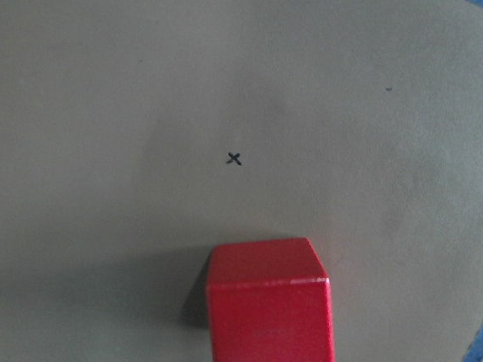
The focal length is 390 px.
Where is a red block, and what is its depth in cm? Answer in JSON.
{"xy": [268, 290], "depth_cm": 15.7}
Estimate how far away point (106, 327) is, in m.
0.21
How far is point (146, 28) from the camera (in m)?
0.19
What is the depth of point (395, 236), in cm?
20.6
